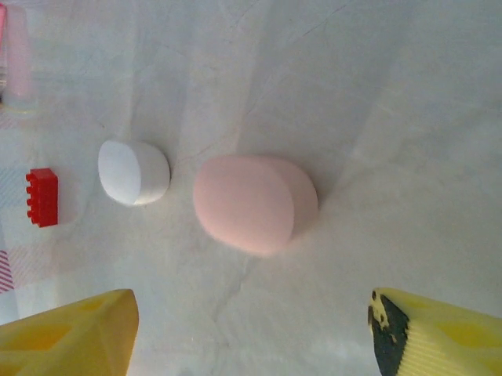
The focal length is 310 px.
To get the white pebble-shaped case at (133, 172) more centred, should the arm rotate the camera a bit right?
no

Which way does the white pebble-shaped case at (133, 172) travel if it's shoved inward, toward the photo's middle, right or left?
right

